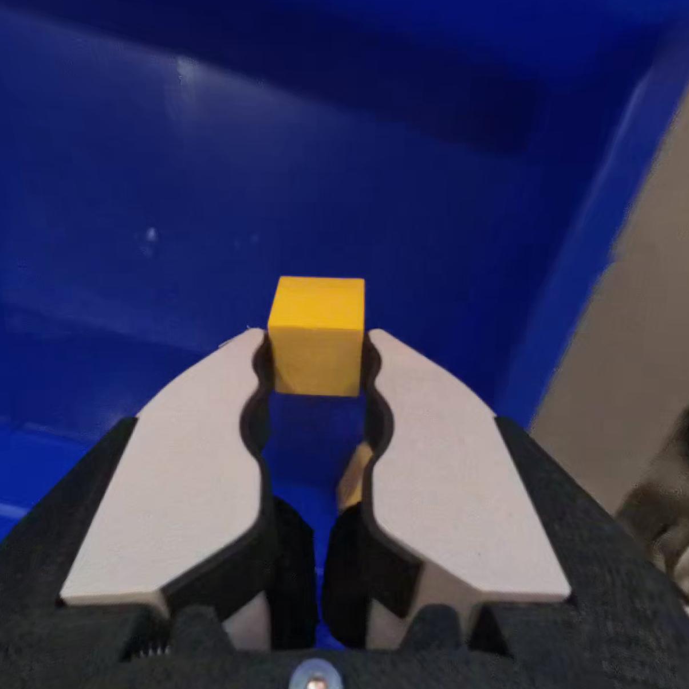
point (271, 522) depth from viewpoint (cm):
7.5
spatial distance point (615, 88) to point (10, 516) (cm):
23.9
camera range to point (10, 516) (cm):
15.3
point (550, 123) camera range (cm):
17.6
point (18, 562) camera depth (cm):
6.2
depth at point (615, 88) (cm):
14.4
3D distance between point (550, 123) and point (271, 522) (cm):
17.1
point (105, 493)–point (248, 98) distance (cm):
15.0
